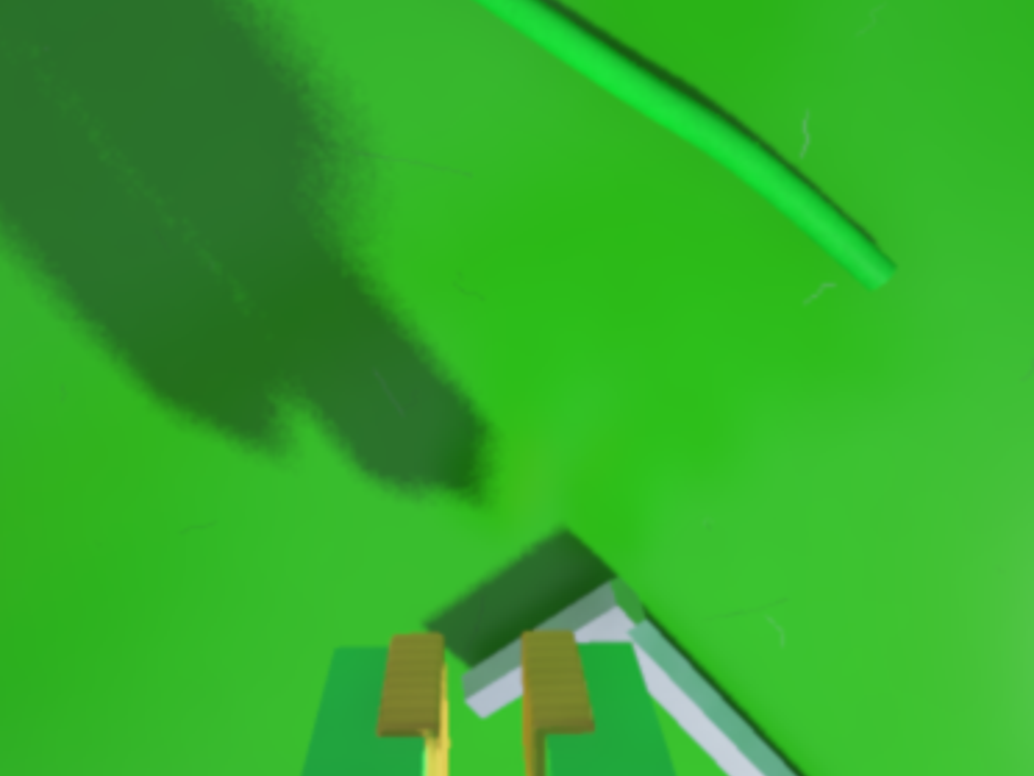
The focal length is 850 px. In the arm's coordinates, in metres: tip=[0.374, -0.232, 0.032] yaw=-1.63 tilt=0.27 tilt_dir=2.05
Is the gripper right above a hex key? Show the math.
Hex key: at (665, 680)
Where the gripper would land: (512, 587)
Error right in the picture ≈ 0.024 m
Error up in the picture ≈ -0.008 m
Picture right, in the arm's axes = (cos(yaw), sin(yaw)) = (cos(-1.63), sin(-1.63)) = (-0.059, -0.998)
Picture up, in the arm's axes = (-sin(yaw), cos(yaw)) = (0.998, -0.059)
Move = error right × picture right + error up × picture up = 0.024 × (-0.059, -0.998) + (-0.008) × (0.998, -0.059) = (-0.009, -0.023) m
Target = tip + move = (0.374, -0.232) + (-0.009, -0.023) = (0.365, -0.255) m
Length of the move = √((-0.009)² + (-0.023)²) = 0.025 m
Lined up (within 0.02 m)? 0.025 ≥ 0.02, so no
